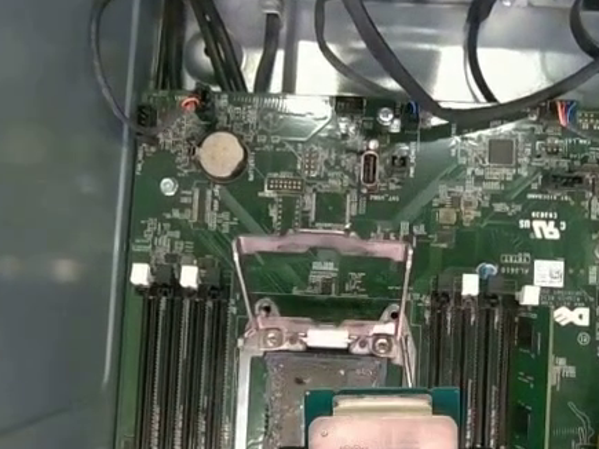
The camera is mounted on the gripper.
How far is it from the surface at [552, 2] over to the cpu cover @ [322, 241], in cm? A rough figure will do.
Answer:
16 centimeters.
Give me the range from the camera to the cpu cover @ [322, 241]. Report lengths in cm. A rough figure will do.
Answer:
24 centimeters.
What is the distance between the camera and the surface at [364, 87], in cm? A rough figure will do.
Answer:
26 centimeters.
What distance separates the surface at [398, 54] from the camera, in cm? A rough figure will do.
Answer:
26 centimeters.
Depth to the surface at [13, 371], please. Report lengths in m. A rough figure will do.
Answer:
0.18 meters.
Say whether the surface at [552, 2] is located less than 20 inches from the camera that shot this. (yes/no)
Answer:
Yes.
